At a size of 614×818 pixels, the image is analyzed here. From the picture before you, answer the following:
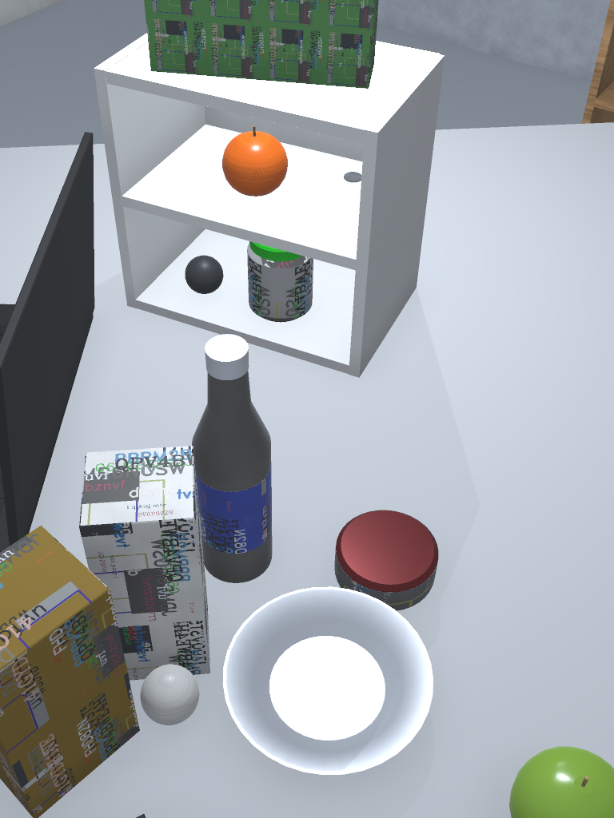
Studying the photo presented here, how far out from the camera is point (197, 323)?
1.031 meters

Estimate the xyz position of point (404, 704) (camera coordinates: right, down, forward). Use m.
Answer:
(0.072, 0.219, 0.695)

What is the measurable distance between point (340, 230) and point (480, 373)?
0.704 ft

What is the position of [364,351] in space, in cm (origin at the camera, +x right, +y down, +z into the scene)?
(5.9, -5.9, 96.5)

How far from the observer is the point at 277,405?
3.104ft

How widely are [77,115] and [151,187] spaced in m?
2.683

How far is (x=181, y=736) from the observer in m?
0.687

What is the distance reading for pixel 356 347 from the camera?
95.3 centimetres

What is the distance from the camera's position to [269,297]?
0.997 m

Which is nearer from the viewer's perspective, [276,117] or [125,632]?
[125,632]

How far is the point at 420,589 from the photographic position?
75.8cm

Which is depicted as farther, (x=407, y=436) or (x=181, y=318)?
(x=181, y=318)

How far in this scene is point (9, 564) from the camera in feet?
1.904

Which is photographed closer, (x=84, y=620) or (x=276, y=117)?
(x=84, y=620)

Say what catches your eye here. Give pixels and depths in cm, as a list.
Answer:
- coin (352, 176): 99.2 cm
- box (149, 553): 61.6 cm

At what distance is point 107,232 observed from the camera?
116.9cm

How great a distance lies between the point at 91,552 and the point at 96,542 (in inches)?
0.41

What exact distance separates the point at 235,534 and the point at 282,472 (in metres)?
0.146
